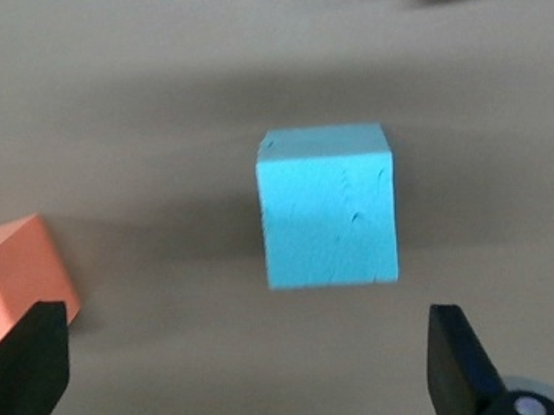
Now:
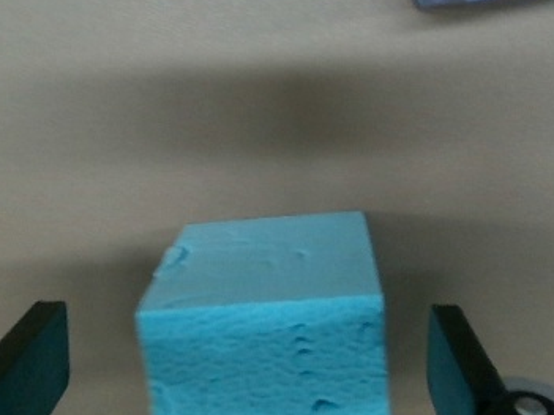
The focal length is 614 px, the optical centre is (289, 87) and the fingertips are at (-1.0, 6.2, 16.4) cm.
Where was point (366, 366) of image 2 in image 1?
[383, 193]
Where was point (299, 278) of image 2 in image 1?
[342, 149]
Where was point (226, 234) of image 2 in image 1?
[295, 133]
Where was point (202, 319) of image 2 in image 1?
[290, 167]
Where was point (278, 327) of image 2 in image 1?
[333, 171]
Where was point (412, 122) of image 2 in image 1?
[410, 71]
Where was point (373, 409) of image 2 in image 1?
[385, 218]
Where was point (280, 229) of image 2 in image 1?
[327, 131]
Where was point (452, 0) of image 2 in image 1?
out of view
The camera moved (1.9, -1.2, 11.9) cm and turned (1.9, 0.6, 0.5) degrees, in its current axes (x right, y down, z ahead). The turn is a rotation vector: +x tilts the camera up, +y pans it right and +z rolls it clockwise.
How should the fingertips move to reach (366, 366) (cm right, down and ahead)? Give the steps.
Match in image 1: (383, 193)
Lens distortion: small
Corrected for the turn = (383, 193) rotated by (-1.9, -0.6, -0.5) degrees = (378, 213)
Disparity in y = 213 − 366 = -153 px
Pixels from centre = 213 − 87 = 126 px
Depth = (focal length × move down − pixels from centre × move ahead) ÷ disparity = (614 × (-1.2) − 126 × 11.9) ÷ (-153) = (-736.8 − 1499.4) ÷ (-153) = -2236.2 ÷ (-153) = 14.6 cm
Right of the camera = (x − centre x) × depth ÷ focal length = (366 − 289) × 14.6 ÷ 614 = 1.8 cm
Down from the camera = (y − centre y) × depth ÷ focal length = (366 − 87) × 14.6 ÷ 614 = 6.6 cm
Offset = (right, down, depth) − fingertips = (1.8, 6.6, 14.6) − (-1.0, 6.2, 16.4) = (2.8, 0.4, -1.8) cm
Between the fingers? maybe
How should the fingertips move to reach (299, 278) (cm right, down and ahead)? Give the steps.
Match in image 1: (342, 149)
Lens distortion: small
Corrected for the turn = (342, 149) rotated by (-1.9, -0.6, -0.5) degrees = (336, 169)
Disparity in y = 169 − 278 = -109 px
Pixels from centre = 169 − 87 = 82 px
Depth = (focal length × move down − pixels from centre × move ahead) ÷ disparity = (614 × (-1.2) − 82 × 11.9) ÷ (-109) = (-736.8 − 975.8) ÷ (-109) = -1712.6 ÷ (-109) = 15.7 cm
Right of the camera = (x − centre x) × depth ÷ focal length = (299 − 289) × 15.7 ÷ 614 = 0.3 cm
Down from the camera = (y − centre y) × depth ÷ focal length = (278 − 87) × 15.7 ÷ 614 = 4.9 cm
Offset = (right, down, depth) − fingertips = (0.3, 4.9, 15.7) − (-1.0, 6.2, 16.4) = (1.3, -1.3, -0.7) cm
Between the fingers? maybe
